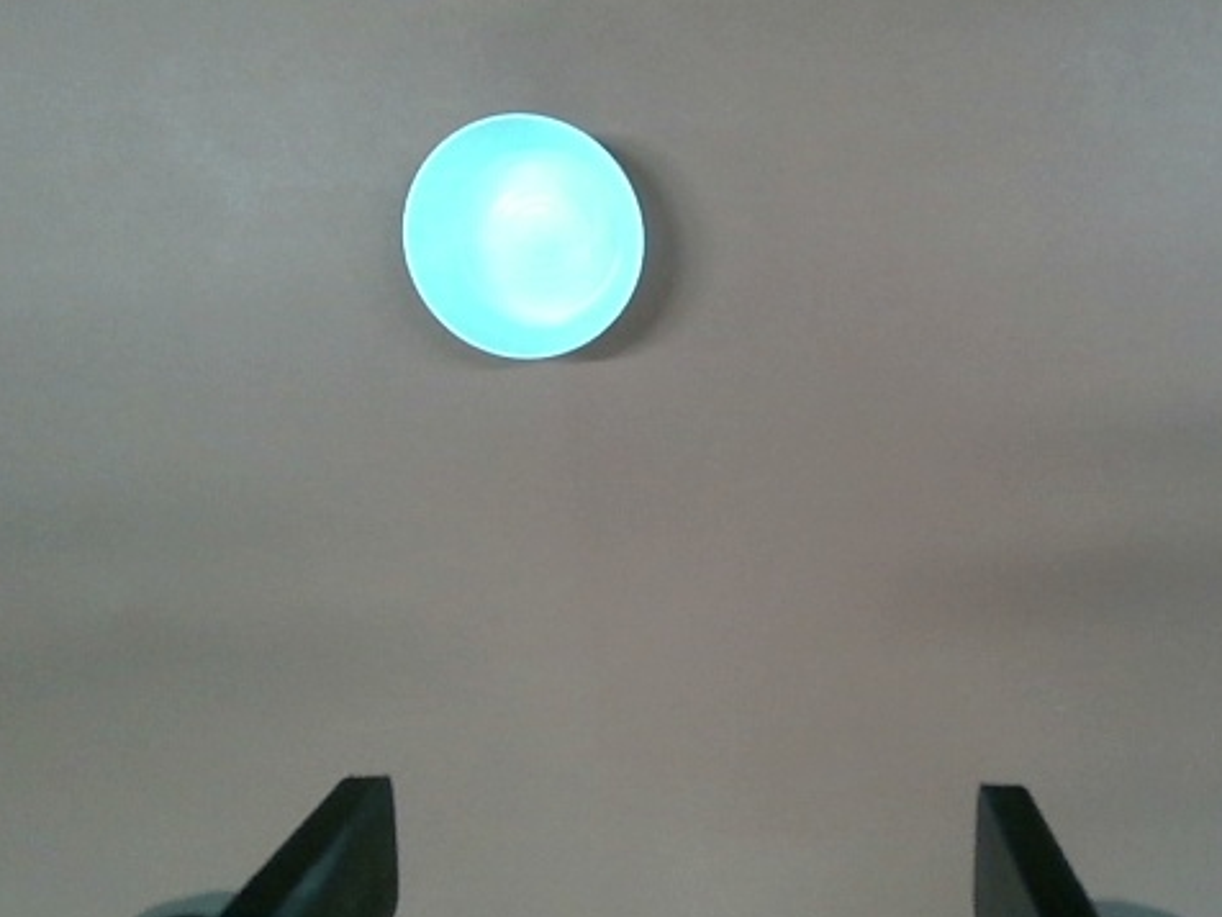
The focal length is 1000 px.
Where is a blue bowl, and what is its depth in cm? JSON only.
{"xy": [524, 245], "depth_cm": 53.5}
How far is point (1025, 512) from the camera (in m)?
0.568
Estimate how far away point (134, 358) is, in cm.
54.9
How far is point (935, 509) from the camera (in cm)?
56.8
